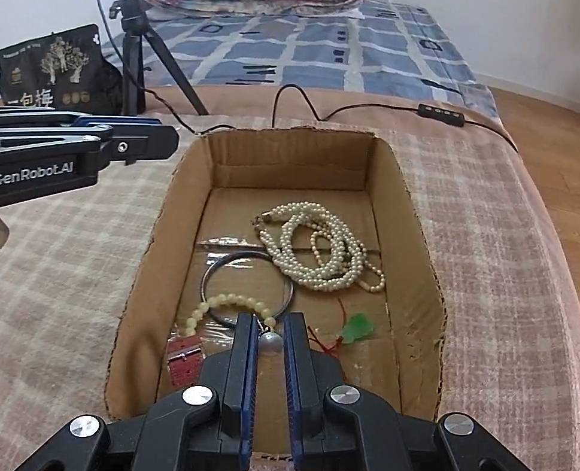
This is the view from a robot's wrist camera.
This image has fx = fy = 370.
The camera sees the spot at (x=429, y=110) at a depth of 470 millimetres.
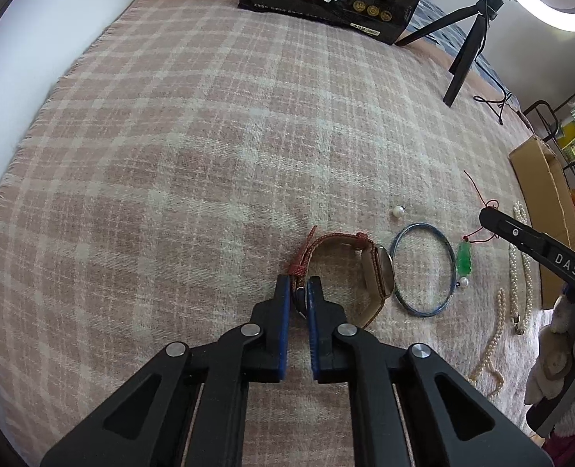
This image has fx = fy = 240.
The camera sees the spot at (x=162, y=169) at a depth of 131 millimetres.
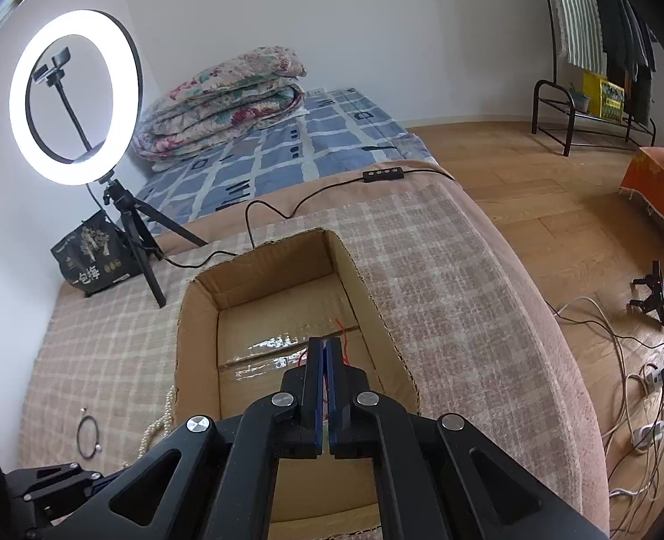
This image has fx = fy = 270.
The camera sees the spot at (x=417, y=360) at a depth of 225 millimetres.
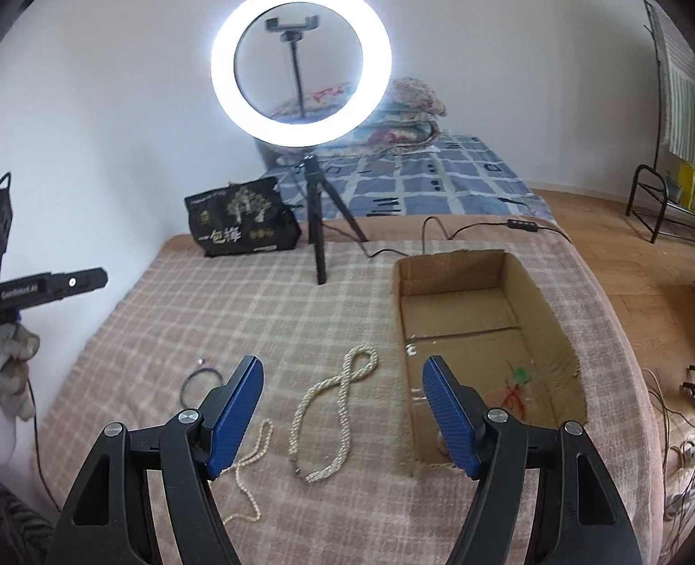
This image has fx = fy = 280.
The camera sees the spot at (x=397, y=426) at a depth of 252 millimetres.
